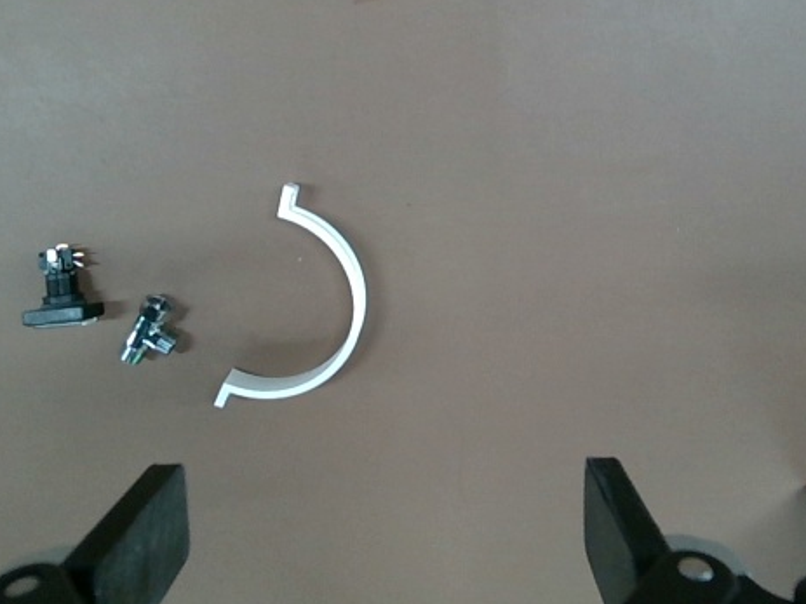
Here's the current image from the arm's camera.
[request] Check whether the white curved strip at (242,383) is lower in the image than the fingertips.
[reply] no
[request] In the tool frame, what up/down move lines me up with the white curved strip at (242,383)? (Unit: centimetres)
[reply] down by 10.4cm
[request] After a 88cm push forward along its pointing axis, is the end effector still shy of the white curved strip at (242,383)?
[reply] no
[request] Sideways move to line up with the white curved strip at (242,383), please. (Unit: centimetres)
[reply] left by 14.5cm
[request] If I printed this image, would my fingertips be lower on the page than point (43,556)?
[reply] no
